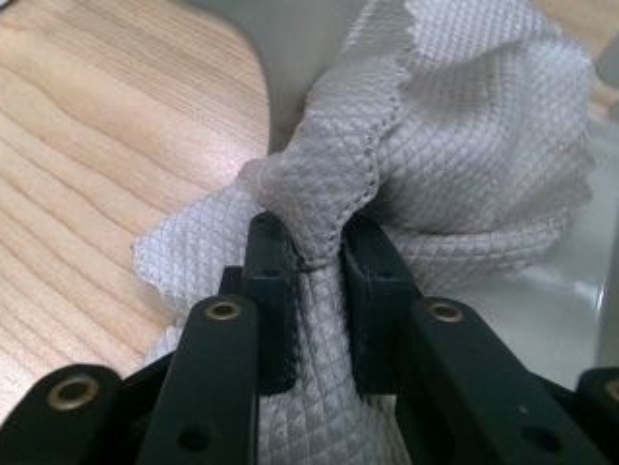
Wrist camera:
point (492, 349) distance from lens:
2.5 inches
point (225, 72) range from camera:
5.4 inches
measured depth of point (472, 233):
3.9 inches
point-to-point distance point (2, 165)–point (225, 72):
2.9 inches
distance point (416, 154) to point (492, 349):
1.6 inches
point (86, 126) vs point (416, 154) farther:
point (86, 126)
point (329, 419) distance from viewpoint:
3.0 inches
point (2, 165) distance to camera:
4.7 inches
